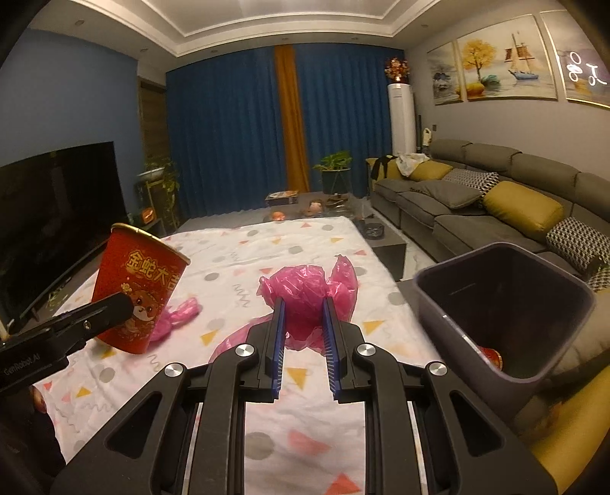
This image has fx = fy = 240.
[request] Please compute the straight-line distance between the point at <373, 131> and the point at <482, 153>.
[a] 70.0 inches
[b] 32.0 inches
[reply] [a] 70.0 inches
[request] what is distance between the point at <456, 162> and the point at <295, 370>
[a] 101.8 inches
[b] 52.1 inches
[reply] [a] 101.8 inches
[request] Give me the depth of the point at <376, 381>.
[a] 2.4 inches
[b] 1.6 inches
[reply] [a] 2.4 inches
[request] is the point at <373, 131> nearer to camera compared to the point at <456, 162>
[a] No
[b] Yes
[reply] [a] No
